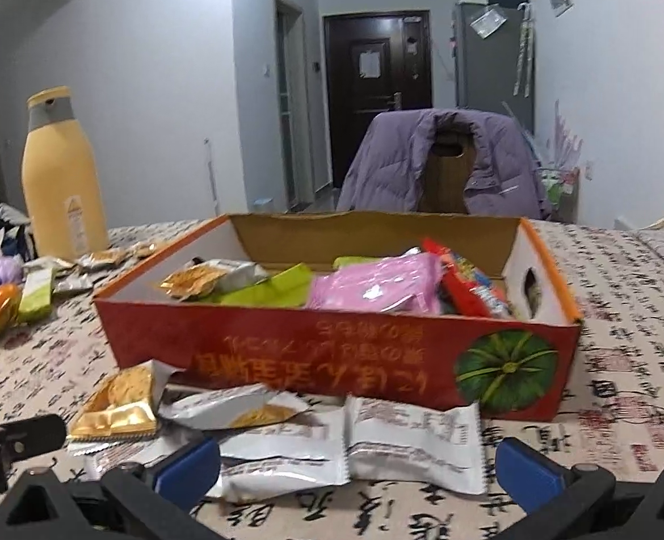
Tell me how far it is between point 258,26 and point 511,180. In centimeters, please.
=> They're about 262.7 centimeters apart.
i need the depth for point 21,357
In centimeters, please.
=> Somewhere near 35.3 centimeters.
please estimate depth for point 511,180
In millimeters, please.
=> 1121 millimeters or so.
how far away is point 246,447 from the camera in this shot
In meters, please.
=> Roughly 0.201 meters.
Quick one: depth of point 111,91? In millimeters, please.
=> Its depth is about 2765 millimeters.
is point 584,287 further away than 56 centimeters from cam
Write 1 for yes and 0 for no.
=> 0
